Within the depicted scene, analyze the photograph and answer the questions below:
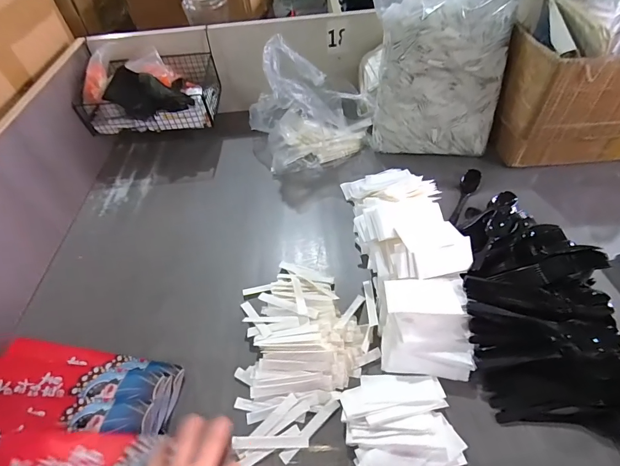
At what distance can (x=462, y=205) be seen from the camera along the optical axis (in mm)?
651

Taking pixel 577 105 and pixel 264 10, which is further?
pixel 264 10

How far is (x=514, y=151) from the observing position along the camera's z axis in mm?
691

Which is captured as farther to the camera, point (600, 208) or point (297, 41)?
point (297, 41)

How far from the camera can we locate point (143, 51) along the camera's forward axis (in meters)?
0.761

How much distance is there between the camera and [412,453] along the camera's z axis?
1.310 ft

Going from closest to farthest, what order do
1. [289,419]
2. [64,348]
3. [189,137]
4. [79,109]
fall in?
[289,419] < [64,348] < [79,109] < [189,137]

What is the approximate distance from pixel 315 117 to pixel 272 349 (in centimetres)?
43.5

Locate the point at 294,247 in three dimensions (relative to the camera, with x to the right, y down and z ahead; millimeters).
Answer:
(-28, 25, 642)

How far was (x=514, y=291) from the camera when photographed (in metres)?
0.468

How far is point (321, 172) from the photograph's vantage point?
2.442 ft

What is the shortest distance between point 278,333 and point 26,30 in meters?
0.743

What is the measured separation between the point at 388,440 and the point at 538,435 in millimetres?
177

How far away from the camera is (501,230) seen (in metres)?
0.567

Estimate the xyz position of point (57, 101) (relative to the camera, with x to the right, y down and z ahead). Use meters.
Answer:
(-0.471, -0.246, 0.673)

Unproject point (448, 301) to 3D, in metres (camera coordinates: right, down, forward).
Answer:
(0.180, 0.088, 0.468)

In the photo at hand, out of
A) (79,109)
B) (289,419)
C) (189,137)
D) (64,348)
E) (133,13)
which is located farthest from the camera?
(133,13)

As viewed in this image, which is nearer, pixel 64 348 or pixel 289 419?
pixel 289 419

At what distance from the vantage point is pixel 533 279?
0.458 metres

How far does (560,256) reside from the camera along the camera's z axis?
0.458m

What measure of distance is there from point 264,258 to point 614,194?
2.120 feet

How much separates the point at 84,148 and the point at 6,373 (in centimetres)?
45.1

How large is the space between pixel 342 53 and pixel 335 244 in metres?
0.461
